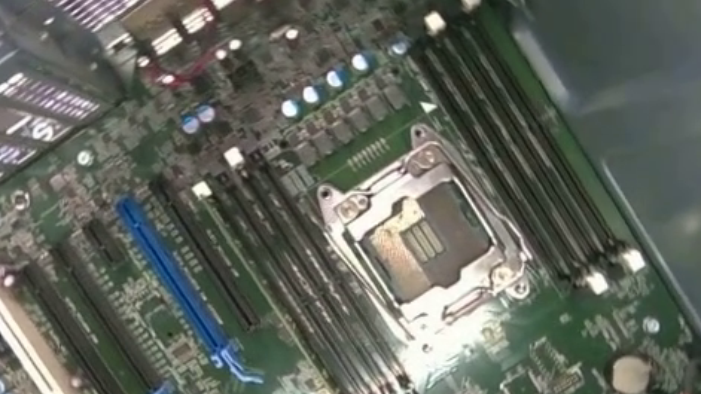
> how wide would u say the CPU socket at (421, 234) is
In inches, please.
Roughly 3.0 inches
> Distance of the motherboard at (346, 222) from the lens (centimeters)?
Roughly 29.5 centimeters
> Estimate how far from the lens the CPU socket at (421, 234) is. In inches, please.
Roughly 11.8 inches
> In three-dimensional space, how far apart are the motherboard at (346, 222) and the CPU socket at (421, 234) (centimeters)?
Roughly 4.0 centimeters
